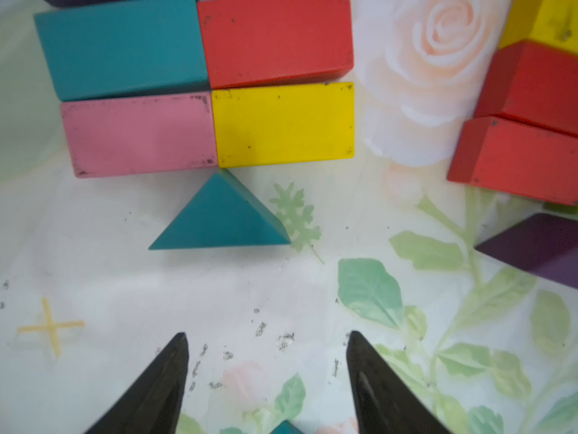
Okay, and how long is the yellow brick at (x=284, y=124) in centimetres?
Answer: 6.0 centimeters
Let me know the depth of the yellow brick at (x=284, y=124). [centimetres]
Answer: 10.4 centimeters
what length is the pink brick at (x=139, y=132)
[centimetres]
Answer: 6.0 centimeters
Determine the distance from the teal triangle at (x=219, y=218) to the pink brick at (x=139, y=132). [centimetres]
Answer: 4.8 centimeters
